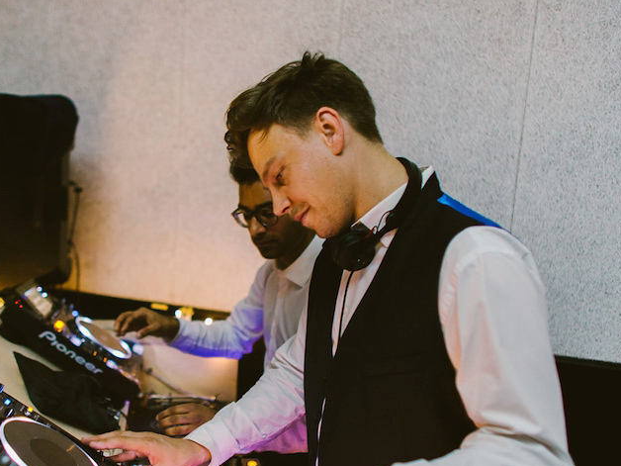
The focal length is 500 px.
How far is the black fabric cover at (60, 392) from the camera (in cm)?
124.6
